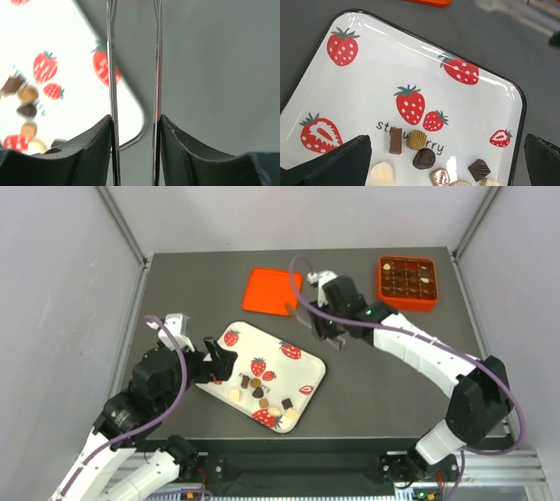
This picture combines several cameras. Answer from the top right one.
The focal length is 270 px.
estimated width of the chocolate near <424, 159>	3.1 cm.
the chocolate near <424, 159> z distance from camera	38.8 cm.
